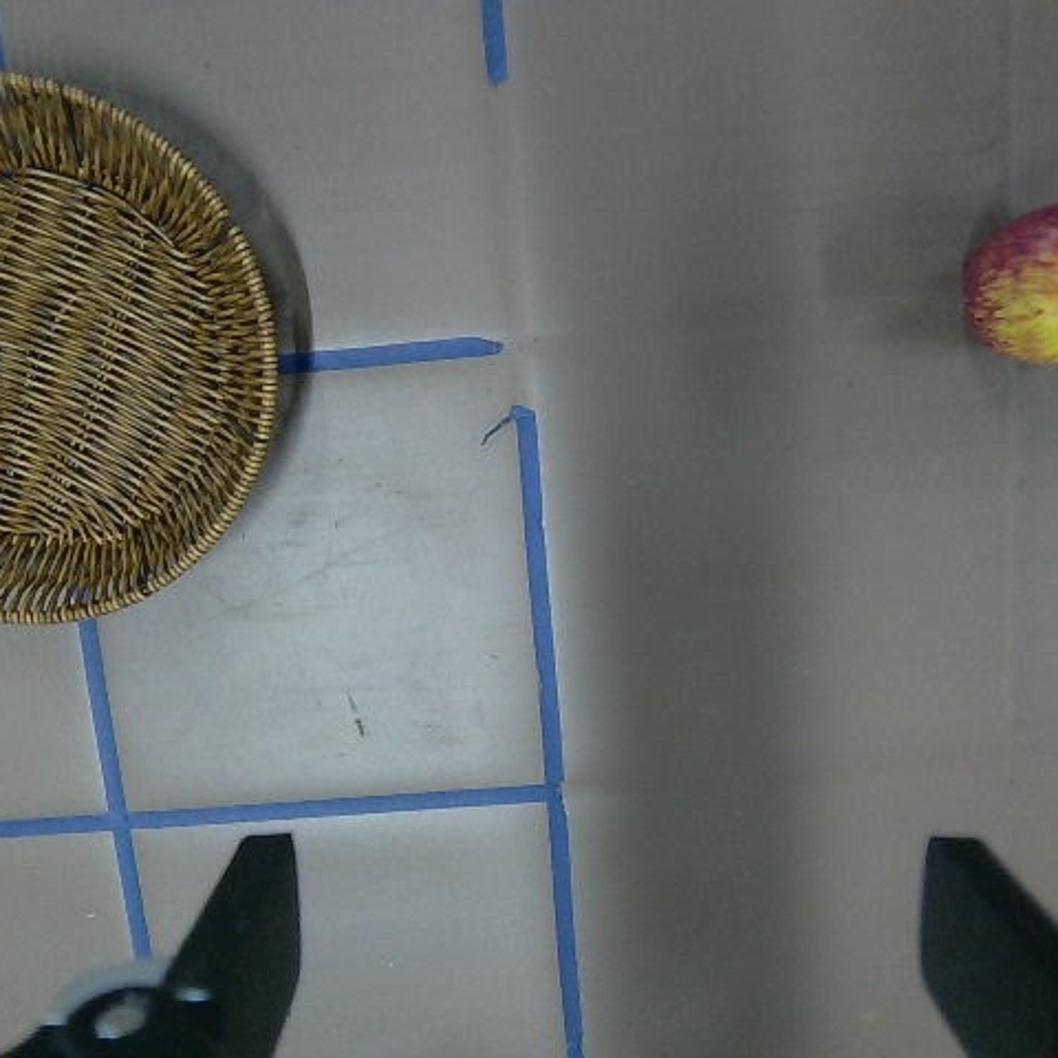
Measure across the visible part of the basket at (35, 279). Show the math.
Physical span ≈ 25.0 cm
Opposite edges: (35, 78), (35, 622)
Span in the image = 622 − 78 = 544 px
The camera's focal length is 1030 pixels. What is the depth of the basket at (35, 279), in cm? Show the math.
Depth = focal length × physical span / span in the image = 1030 × 25.0 / 544 = 47.3 cm
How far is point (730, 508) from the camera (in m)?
0.518
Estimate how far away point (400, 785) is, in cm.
55.5
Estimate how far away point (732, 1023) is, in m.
0.584
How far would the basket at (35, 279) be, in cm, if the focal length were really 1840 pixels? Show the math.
Depth = focal length × physical span / span in the image = 1840 × 25.0 / 544 = 84.6 cm
